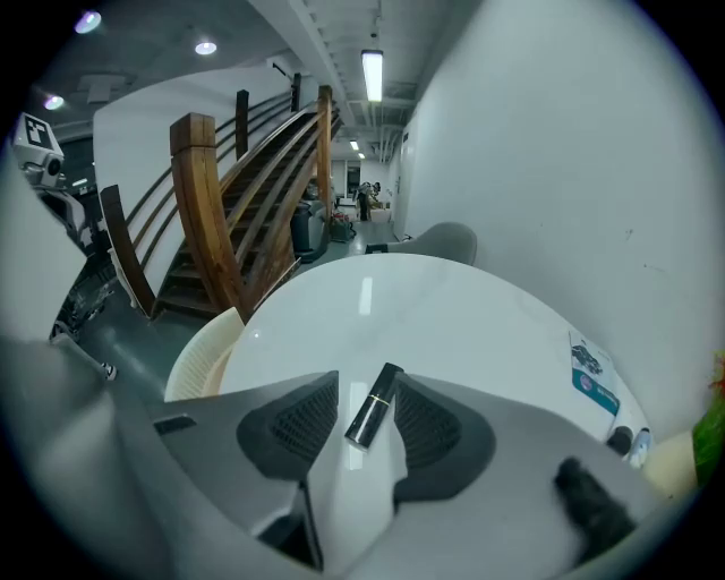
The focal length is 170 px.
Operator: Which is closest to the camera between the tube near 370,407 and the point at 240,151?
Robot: the tube near 370,407
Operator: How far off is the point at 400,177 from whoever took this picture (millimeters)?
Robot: around 2769 millimeters
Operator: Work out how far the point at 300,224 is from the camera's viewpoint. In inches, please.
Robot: around 70.6 inches
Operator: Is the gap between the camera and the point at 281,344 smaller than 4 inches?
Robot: no
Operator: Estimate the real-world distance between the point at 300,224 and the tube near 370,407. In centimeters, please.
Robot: around 201.5 centimeters
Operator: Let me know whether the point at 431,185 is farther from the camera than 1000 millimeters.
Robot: yes
